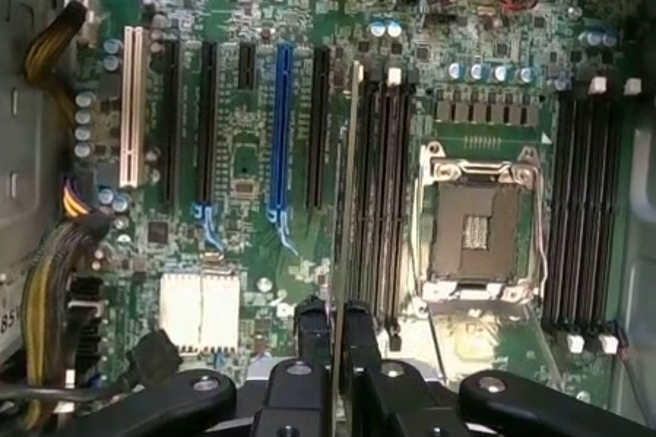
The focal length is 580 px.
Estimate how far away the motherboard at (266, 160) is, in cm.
32.8
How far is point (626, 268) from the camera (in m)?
0.337
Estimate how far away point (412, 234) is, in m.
0.331
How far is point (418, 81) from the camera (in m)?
0.305
